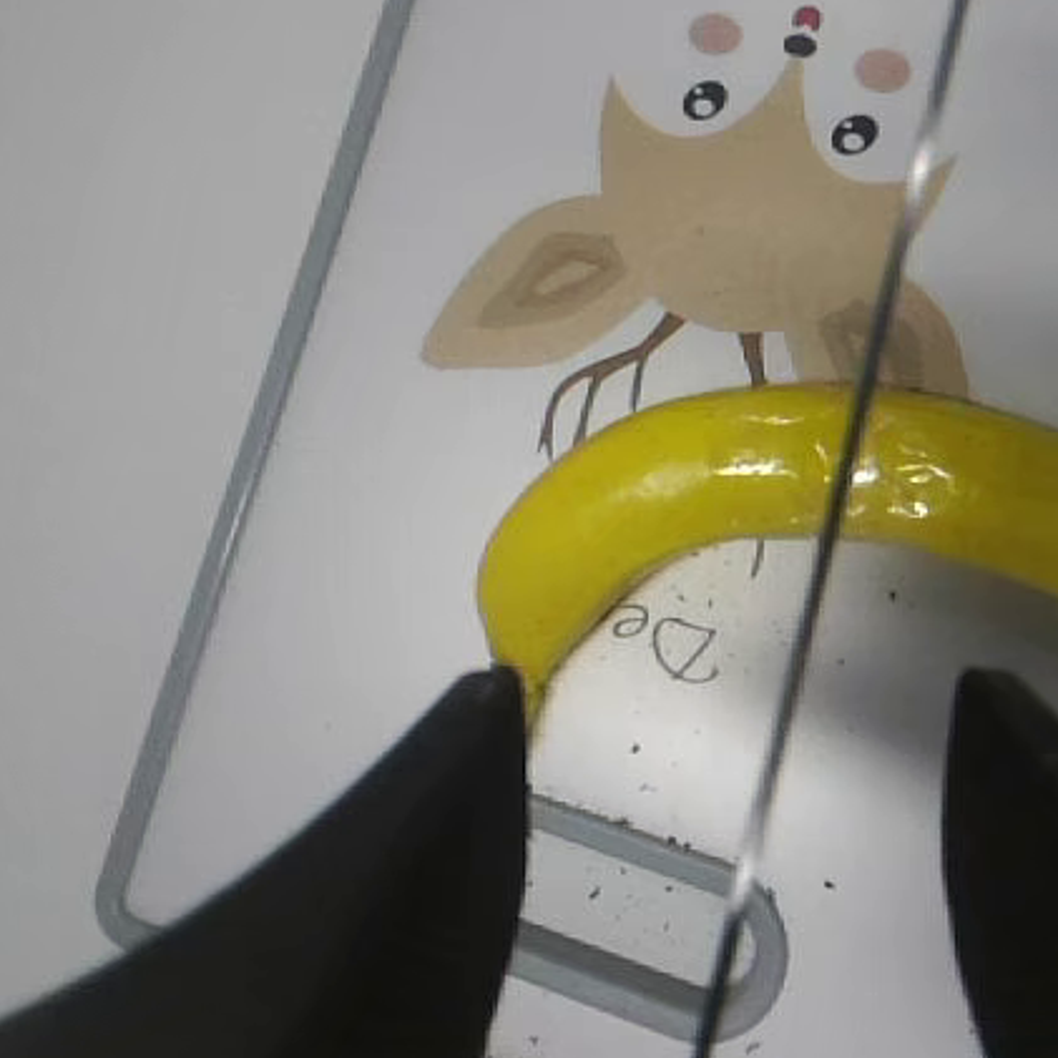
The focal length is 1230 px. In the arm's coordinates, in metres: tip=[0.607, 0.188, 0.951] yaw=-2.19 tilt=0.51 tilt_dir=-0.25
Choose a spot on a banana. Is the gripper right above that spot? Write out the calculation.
Banana: pixel (968, 483)
Spot straight below the gripper: (868, 659)
Gap right in the image ~ 0.023 m
Gap up in the image ~ 0.038 m
Image right, in the arm's axes = (cos(yaw), sin(yaw)) = (cos(-2.19), sin(-2.19)) = (-0.580, -0.814)
Image up, in the arm's axes = (-sin(yaw), cos(yaw)) = (0.814, -0.580)
Move = gap right * image right + gap up * image up = 0.023 * (-0.580, -0.814) + 0.038 * (0.814, -0.580) = (0.018, -0.041) m
New position = tip + move = (0.607, 0.188) + (0.018, -0.041) = (0.625, 0.147) m
Length of the move = sqrt(0.018**2 + (-0.041)**2) = 0.045 m
Lined up (within 0.02 m)? 0.045 >= 0.02, so no
